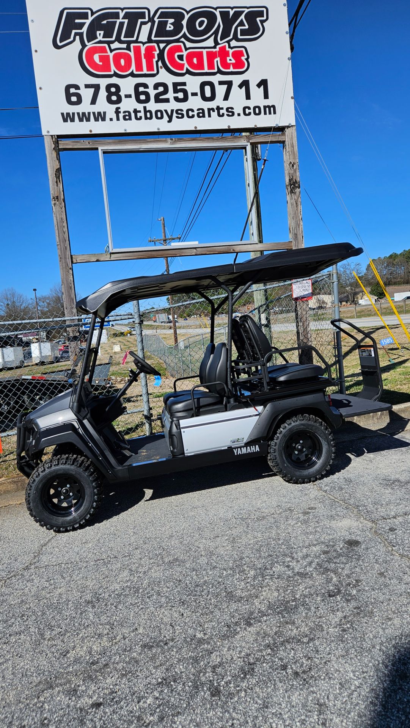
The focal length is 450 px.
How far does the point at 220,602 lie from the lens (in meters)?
2.51

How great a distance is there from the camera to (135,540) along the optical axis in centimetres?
340

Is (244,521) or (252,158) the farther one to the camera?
(252,158)

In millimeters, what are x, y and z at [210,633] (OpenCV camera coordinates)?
(29, 1377, 2281)

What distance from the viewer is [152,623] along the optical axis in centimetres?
241

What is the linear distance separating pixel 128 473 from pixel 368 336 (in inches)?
119

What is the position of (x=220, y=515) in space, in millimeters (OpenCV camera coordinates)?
(124, 1238, 3645)

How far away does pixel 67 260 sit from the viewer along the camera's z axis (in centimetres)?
582

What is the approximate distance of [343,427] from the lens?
5668 mm

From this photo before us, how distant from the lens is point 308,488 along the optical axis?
4.02 meters

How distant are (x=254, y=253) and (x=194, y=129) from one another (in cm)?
319

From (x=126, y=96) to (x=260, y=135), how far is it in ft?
6.22

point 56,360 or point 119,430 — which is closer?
point 119,430

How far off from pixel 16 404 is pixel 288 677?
8051 mm

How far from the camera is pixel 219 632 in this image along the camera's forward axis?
7.48 feet

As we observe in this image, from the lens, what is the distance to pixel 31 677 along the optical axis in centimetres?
215

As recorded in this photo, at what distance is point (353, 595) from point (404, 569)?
403mm

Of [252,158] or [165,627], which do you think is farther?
[252,158]

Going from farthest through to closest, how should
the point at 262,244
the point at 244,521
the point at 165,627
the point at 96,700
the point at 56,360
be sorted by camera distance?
the point at 56,360, the point at 262,244, the point at 244,521, the point at 165,627, the point at 96,700

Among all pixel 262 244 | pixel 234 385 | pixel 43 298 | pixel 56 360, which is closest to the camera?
pixel 234 385

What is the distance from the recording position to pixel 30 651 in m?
2.34

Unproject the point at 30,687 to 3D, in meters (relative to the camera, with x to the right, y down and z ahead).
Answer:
(-0.82, 1.52, 2.09)

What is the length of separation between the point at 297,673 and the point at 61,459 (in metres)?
2.44
